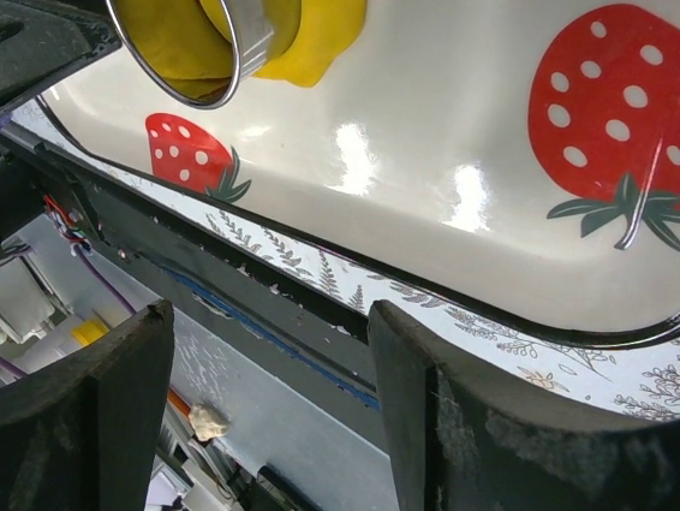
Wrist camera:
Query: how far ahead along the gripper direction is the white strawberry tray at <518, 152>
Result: approximately 3.2cm
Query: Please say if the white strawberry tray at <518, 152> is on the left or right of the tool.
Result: right
